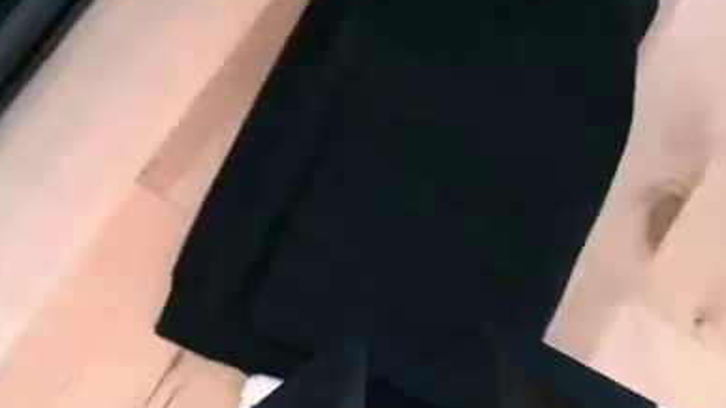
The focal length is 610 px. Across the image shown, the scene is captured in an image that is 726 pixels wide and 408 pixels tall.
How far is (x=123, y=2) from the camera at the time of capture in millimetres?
233

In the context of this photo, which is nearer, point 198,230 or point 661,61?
point 198,230

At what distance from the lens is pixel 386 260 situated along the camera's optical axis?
0.221m

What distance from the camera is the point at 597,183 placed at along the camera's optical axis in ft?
0.761

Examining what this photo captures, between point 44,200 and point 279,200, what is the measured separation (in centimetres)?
8.3

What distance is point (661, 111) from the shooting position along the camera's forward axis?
9.50 inches

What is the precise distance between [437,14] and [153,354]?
164mm

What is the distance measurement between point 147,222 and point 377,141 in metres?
0.088

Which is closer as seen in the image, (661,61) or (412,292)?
(412,292)

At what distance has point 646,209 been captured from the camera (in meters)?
0.234

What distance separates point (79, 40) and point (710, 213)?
0.248 meters

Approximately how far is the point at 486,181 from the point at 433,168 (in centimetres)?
2.0

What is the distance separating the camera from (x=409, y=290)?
219 millimetres

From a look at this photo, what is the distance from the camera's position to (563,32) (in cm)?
24.2

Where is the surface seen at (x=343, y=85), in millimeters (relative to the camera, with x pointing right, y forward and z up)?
(-7, 232, 44)

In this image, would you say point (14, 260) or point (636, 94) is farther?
point (636, 94)

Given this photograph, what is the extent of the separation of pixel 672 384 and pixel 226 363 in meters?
0.166

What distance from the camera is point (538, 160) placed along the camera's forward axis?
0.232 m

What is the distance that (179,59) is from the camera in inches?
9.11

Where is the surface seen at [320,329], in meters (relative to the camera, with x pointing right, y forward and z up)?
(-0.015, 0.214, -0.045)

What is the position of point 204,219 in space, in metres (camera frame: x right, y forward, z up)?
(-0.057, 0.220, -0.006)
